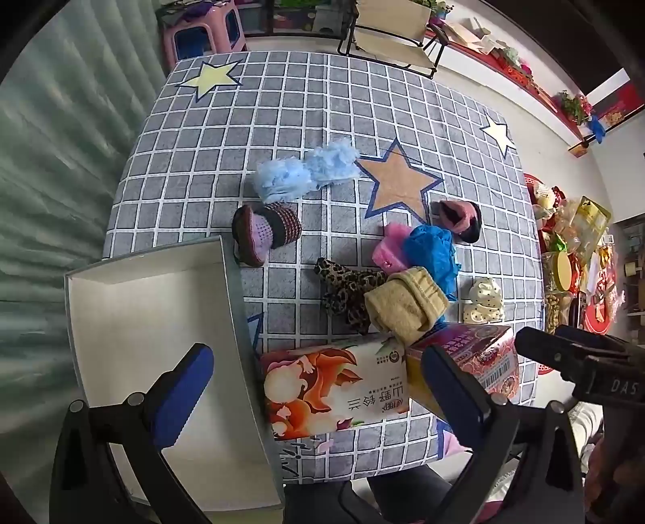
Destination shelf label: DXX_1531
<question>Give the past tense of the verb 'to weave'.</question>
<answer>The past tense of 'to weave' is 'wove'.</answer>
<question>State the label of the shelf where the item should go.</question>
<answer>DXX_1531</answer>
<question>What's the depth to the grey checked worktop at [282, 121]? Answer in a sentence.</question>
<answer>From the viewpoint of this photo, the grey checked worktop at [282, 121] is 12.8 in away.</answer>
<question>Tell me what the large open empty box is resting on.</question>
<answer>The table with the checked cover</answer>
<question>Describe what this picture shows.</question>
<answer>Two black gripper arms reach over a grey checked table holding an open empty box, printed cartons, and a scatter of small fabric items, with a cluttered room behind.</answer>
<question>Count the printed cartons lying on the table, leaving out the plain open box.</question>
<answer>There are two printed cartons.</answer>
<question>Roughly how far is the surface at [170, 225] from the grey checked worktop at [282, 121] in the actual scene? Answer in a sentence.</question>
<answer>The distance of the surface at [170, 225] from the grey checked worktop at [282, 121] is about 8.9 in.</answer>
